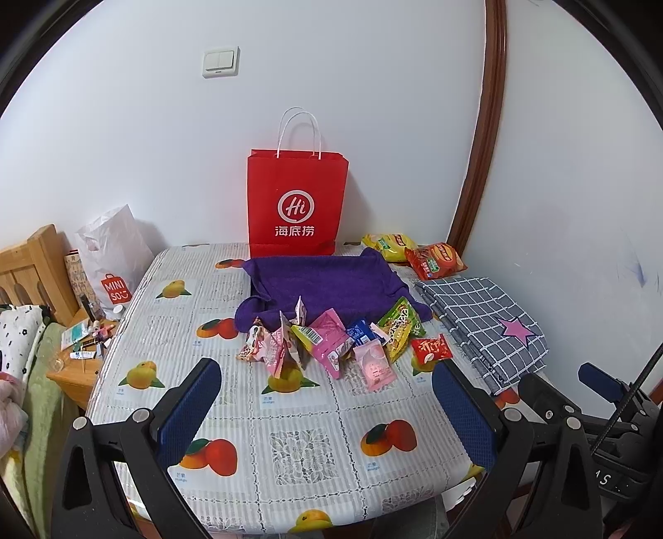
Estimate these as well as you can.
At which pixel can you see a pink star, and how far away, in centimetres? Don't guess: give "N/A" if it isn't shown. (x=518, y=331), 46.9 cm
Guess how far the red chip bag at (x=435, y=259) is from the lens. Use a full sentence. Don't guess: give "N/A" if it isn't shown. The range from the camera to the red chip bag at (x=435, y=259) is 66.7 cm.
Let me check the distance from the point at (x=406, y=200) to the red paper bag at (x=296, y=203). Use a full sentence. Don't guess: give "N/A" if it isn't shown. The point at (x=406, y=200) and the red paper bag at (x=296, y=203) sit about 38.2 cm from each other.
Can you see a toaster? No
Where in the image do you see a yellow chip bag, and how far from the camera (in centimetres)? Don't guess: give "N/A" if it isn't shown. (x=388, y=245), 70.1 cm
